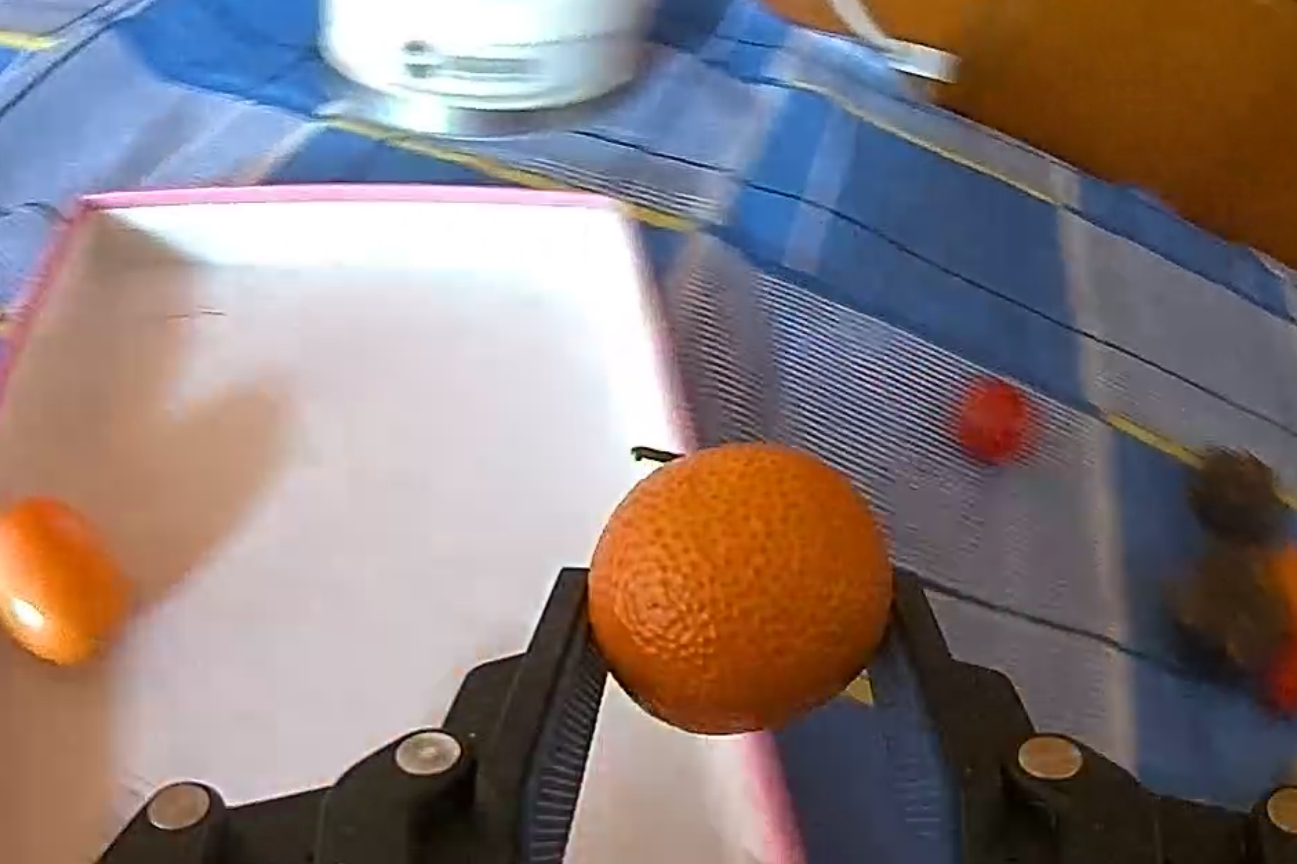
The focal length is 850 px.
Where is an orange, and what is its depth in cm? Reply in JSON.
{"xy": [737, 576], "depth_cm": 9.3}
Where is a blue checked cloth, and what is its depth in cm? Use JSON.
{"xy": [170, 40], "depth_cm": 31.3}
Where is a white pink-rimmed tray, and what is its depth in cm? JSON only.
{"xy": [338, 420], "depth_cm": 22.2}
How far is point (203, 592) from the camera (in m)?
0.18
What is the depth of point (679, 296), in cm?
28.8
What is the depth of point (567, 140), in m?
0.34
